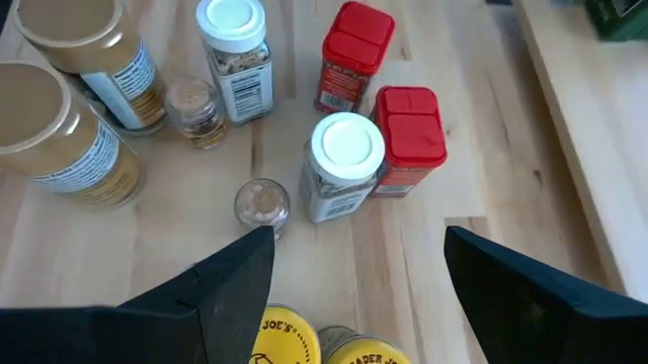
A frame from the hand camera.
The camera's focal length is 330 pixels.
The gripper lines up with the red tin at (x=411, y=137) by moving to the right.
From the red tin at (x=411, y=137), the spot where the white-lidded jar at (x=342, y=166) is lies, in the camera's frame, 5.0 centimetres to the left, 2.3 centimetres down and 4.3 centimetres back.
